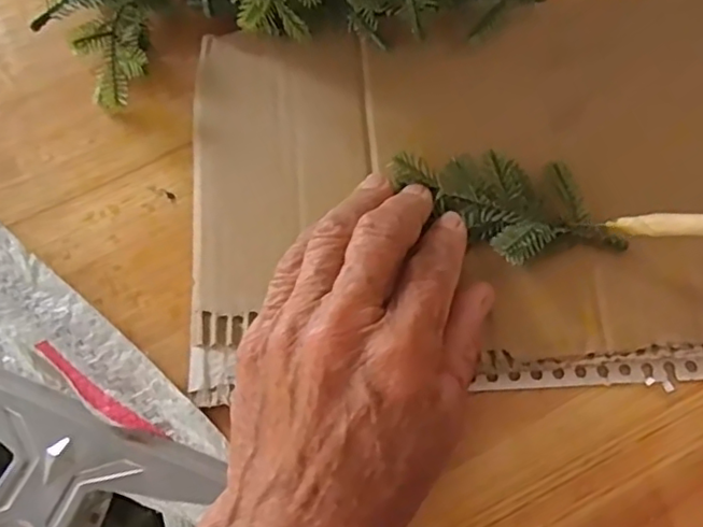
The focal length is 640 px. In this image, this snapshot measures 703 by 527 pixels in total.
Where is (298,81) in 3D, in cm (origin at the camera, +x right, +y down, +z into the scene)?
(-2.3, -8.2, 28.9)

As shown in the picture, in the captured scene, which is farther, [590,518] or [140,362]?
[140,362]

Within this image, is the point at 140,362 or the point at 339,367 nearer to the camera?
the point at 339,367

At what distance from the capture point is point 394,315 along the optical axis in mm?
202

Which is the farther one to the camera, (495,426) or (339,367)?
(495,426)

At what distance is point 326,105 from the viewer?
0.932 ft

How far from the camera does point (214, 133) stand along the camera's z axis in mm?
283

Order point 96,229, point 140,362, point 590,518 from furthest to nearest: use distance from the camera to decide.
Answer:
1. point 96,229
2. point 140,362
3. point 590,518

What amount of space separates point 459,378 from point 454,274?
0.036 metres

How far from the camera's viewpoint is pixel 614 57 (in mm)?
282

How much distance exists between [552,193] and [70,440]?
0.689ft

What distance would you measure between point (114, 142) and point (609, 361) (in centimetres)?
23.0

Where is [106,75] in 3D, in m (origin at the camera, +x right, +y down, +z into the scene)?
(-0.107, -0.082, 0.287)

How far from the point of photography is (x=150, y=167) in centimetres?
28.8

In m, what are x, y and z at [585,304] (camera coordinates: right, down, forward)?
(0.091, 0.016, 0.246)

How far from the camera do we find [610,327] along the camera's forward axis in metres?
0.243

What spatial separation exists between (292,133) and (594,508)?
0.628 feet

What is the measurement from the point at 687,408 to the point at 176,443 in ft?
0.632

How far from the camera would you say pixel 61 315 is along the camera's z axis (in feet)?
0.842

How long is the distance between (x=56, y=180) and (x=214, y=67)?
8.6 centimetres

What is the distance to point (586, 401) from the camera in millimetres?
239

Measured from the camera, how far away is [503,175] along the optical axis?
0.819 feet

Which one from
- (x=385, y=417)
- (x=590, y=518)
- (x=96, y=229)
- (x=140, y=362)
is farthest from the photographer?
(x=96, y=229)
